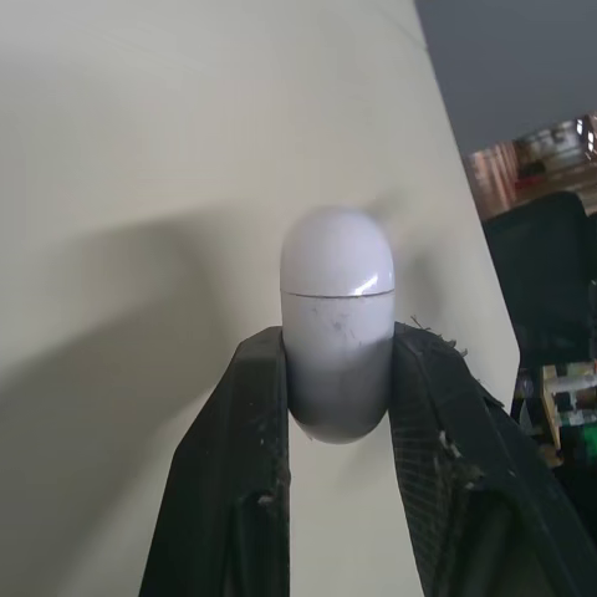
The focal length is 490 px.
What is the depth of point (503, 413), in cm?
6.8
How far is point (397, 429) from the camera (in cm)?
8.1
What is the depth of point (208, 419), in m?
0.07
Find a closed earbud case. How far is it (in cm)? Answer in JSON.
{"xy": [336, 317], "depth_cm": 8.0}
